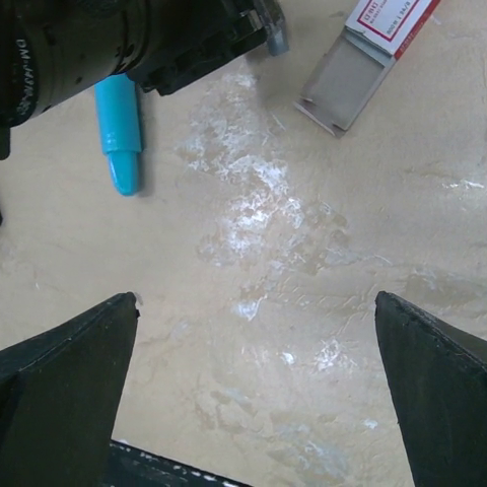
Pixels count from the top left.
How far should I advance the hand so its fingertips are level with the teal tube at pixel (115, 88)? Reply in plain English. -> For the fingertips to be even with the teal tube at pixel (115, 88), the arm must advance 10.0 inches.
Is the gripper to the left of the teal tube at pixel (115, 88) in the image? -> No
